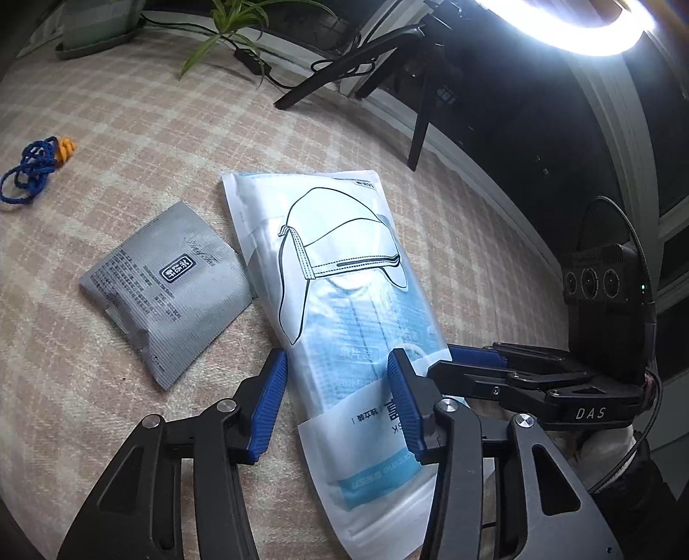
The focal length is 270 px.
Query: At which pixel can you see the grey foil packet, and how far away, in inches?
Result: 168,288, 4.0 inches
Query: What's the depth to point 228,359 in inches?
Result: about 4.4 inches
